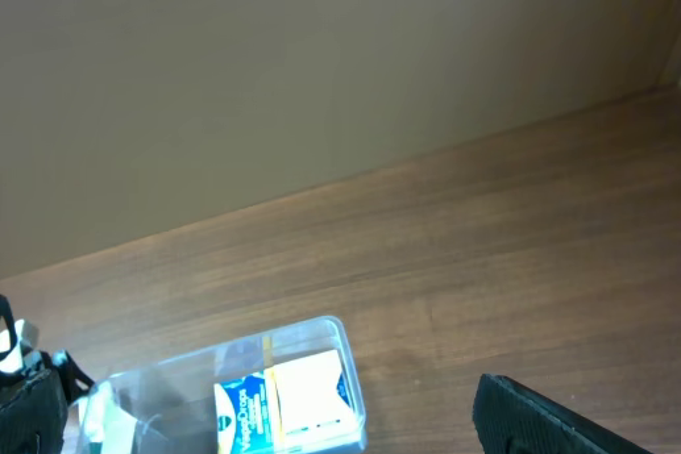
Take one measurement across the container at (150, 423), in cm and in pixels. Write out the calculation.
Actual size: about 31.7 cm
Edges: (77, 451), (357, 381)
Size in the image = sqrt((357 - 77)^2 + (451 - 381)^2) = 289 px
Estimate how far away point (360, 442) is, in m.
0.443
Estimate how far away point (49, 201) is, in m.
0.784
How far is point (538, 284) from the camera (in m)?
0.528
